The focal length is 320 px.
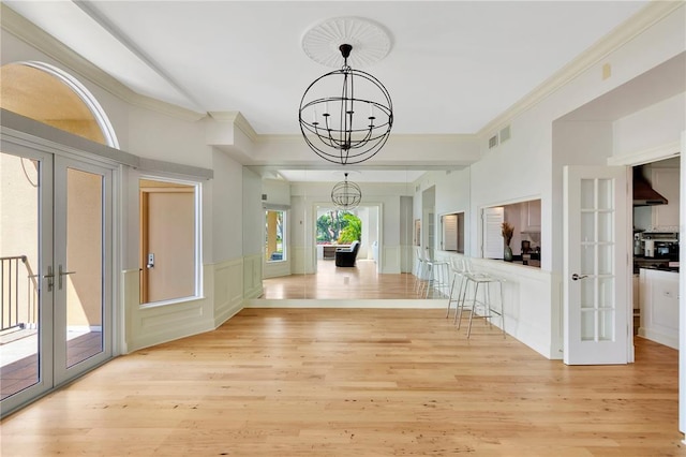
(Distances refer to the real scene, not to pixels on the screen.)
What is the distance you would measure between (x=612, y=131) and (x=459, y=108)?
1.66 meters

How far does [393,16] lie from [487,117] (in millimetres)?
2688

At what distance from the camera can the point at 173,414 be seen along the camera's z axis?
2.46 metres

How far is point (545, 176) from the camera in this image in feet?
12.0

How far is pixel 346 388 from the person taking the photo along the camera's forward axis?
286 centimetres

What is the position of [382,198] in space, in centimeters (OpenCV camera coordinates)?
(81, -61, 662)

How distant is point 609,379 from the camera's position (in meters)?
3.06

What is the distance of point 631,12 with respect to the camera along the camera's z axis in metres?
2.32

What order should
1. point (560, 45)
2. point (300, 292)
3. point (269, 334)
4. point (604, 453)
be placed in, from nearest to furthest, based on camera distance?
1. point (604, 453)
2. point (560, 45)
3. point (269, 334)
4. point (300, 292)

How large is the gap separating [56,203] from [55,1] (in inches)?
62.9

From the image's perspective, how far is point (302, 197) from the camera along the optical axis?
6293 mm

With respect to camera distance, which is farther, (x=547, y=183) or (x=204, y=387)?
(x=547, y=183)

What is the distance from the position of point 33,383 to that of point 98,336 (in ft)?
2.52

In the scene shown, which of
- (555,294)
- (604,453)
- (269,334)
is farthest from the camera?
(269,334)

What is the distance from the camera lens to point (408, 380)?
3018 mm

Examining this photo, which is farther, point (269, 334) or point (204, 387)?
point (269, 334)

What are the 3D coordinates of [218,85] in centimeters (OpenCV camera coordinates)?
(-137, -158, 353)

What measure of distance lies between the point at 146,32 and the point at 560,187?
4.27 m

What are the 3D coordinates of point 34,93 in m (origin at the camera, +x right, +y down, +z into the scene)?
(-2.70, -1.18, 2.81)

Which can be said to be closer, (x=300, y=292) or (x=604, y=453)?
(x=604, y=453)

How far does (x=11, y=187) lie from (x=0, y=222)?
290 millimetres

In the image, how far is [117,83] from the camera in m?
3.46

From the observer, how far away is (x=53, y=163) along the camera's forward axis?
9.30 ft
